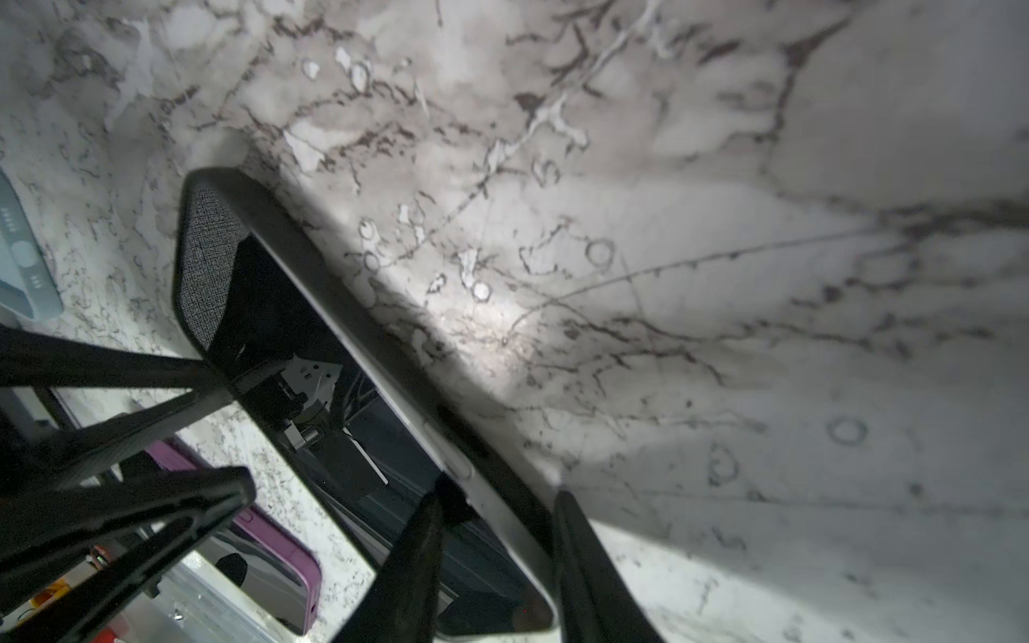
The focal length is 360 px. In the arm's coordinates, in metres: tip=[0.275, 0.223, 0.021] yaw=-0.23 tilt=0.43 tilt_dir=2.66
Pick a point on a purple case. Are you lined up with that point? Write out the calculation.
Purple case: at (169, 456)
Where the gripper would land: (496, 514)
Gap right in the picture: about -0.190 m
Gap up in the picture: about -0.055 m (as if seen from straight overhead; perspective puts the point's pixel above the landing spot)
Picture right, in the arm's axes = (cos(yaw), sin(yaw)) = (cos(-0.23), sin(-0.23)) = (0.974, -0.228)
Picture up, in the arm's axes = (-sin(yaw), cos(yaw)) = (0.228, 0.974)
Move = gap right * picture right + gap up * picture up = -0.190 * (0.974, -0.228) + (-0.055) * (0.228, 0.974) = (-0.198, -0.010) m
Goal = tip + move = (0.275, 0.223) + (-0.198, -0.010) = (0.077, 0.213) m
Distance to move = sqrt((-0.198)^2 + (-0.010)^2) = 0.198 m
Lined up (within 0.02 m)? 0.198 >= 0.02, so no
